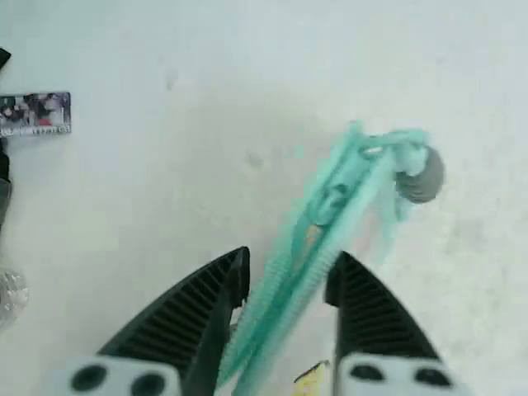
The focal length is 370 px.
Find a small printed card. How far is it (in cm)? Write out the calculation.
Position in the image: (34, 115)
Opposite edges: (34, 93), (36, 134)
Size in the image = √((36 − 34)² + (134 − 93)²) = 41 px
Actual size ≈ 4.8 cm
Distance = focal length × actual size ÷ size in the image = 370 × 4.8 ÷ 41 = 43.3 cm
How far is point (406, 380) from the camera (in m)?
0.072
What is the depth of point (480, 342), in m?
0.271
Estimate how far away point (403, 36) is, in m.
0.311
